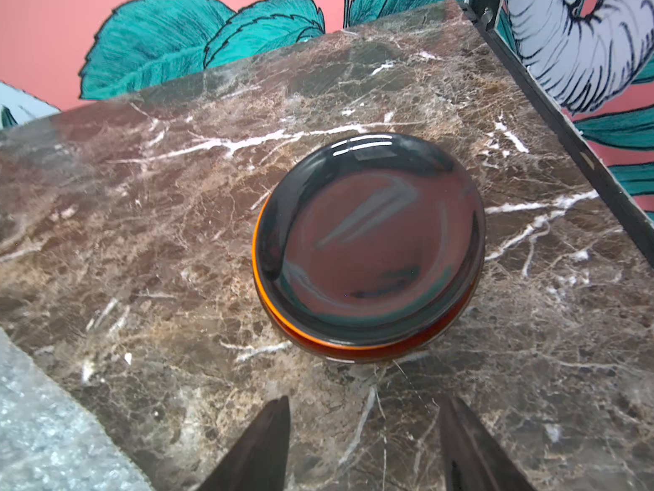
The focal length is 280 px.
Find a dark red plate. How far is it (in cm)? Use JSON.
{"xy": [331, 352], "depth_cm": 15.9}
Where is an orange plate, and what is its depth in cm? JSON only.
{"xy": [266, 295], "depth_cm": 17.4}
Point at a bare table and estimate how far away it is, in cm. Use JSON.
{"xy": [136, 213], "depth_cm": 26.2}
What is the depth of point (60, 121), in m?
0.344
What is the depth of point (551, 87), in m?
0.315
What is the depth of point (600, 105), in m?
0.263
